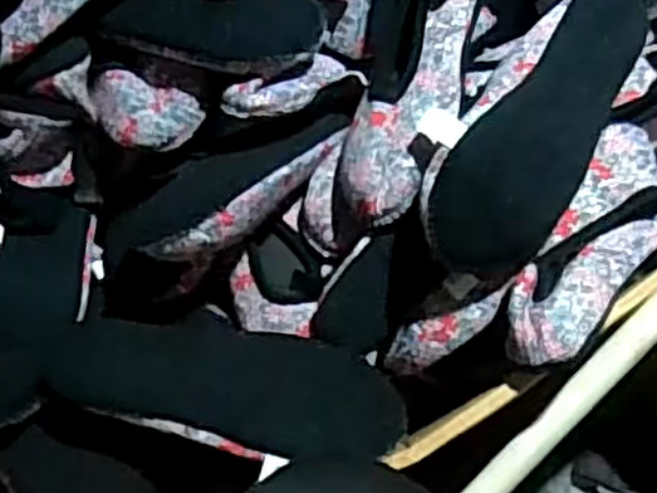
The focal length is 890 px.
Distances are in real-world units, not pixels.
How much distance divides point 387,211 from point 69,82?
28.6 cm

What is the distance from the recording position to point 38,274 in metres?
0.74

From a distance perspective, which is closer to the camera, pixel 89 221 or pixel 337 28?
pixel 337 28

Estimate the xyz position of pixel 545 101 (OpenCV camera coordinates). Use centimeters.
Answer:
(15.4, -10.2, 61.2)

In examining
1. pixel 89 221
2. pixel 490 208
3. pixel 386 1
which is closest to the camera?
pixel 490 208

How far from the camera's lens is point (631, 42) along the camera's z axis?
64.5 cm

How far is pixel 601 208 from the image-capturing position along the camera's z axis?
63.3cm

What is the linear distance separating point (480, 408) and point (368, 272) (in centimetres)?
12.7

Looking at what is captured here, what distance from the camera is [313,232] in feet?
2.30

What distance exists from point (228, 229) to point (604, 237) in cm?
27.2

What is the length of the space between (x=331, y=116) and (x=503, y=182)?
19.6 cm

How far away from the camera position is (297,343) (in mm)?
667

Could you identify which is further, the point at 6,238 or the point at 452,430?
the point at 6,238

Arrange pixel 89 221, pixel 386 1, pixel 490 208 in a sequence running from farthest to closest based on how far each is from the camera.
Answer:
pixel 89 221 > pixel 386 1 > pixel 490 208

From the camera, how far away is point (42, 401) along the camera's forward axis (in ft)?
2.26

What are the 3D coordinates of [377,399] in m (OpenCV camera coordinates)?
(0.035, 0.106, 0.632)

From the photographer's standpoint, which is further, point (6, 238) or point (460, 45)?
point (6, 238)

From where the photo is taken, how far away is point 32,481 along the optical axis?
0.71 meters

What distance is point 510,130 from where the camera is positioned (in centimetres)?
60.5

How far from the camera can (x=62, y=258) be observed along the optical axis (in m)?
0.75

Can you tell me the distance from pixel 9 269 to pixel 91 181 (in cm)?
9.6

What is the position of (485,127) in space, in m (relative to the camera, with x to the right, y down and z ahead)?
(0.109, -0.082, 0.604)

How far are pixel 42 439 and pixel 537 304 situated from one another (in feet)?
1.30
